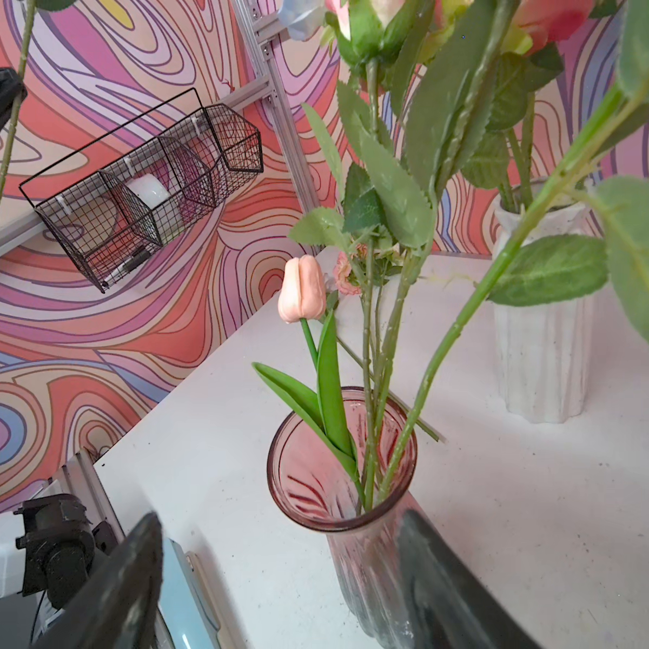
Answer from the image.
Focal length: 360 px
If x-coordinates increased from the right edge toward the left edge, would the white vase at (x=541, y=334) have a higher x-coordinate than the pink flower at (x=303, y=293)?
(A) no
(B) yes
(A)
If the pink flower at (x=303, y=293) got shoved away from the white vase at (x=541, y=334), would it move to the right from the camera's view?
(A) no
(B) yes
(A)
